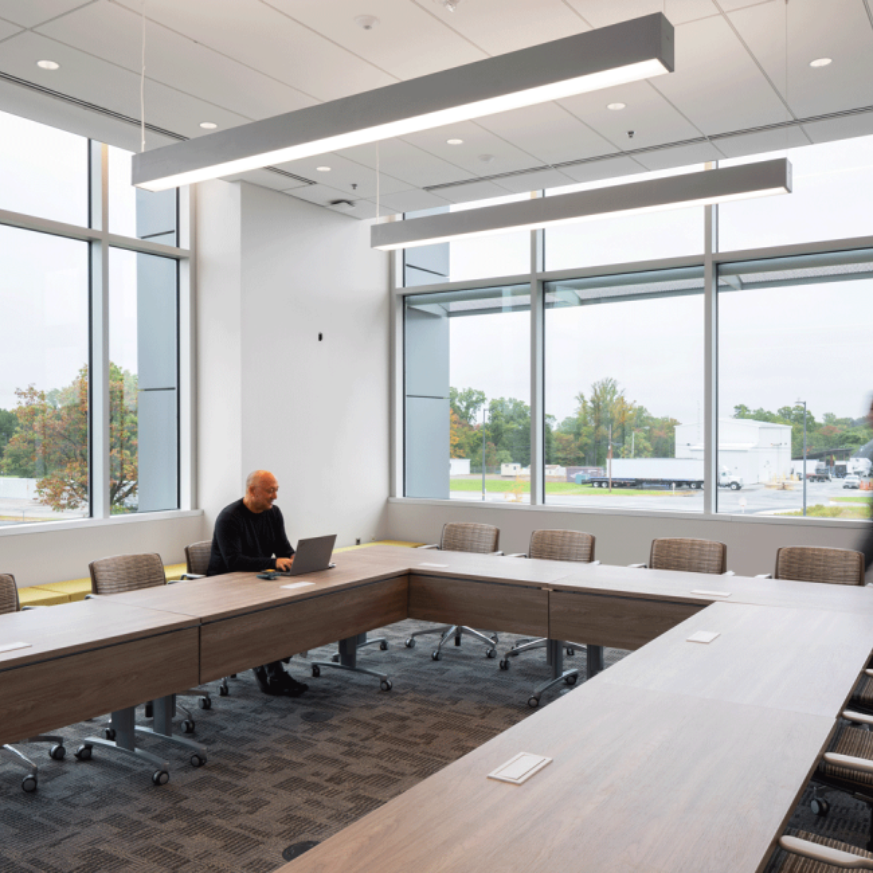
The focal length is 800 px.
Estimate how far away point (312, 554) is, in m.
4.805
